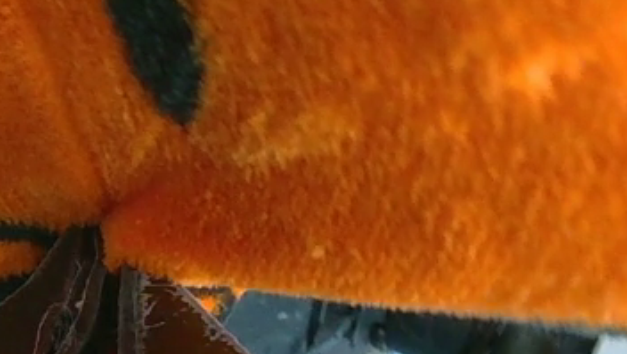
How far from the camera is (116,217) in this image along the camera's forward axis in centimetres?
11.7

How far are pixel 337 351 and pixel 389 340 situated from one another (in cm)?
6.1

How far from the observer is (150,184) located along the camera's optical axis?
0.364 feet

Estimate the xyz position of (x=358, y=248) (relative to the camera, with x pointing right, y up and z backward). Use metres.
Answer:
(0.005, -0.009, -0.099)

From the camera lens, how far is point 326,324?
457mm

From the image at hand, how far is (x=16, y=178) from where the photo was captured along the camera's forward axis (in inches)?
4.52

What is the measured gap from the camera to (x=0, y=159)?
0.369 ft

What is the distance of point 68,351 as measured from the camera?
81 millimetres

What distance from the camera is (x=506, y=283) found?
0.10 m

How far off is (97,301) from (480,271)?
0.155 ft

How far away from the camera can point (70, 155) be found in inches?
4.43

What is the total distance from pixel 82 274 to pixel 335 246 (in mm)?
36

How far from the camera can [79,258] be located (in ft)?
0.37

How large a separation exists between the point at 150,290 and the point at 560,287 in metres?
0.05

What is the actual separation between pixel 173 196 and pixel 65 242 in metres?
0.02

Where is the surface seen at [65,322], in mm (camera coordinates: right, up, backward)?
(-30, -18, -91)

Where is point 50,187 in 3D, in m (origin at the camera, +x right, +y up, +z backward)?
(-0.041, -0.002, -0.116)

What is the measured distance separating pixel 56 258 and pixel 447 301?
0.06 meters
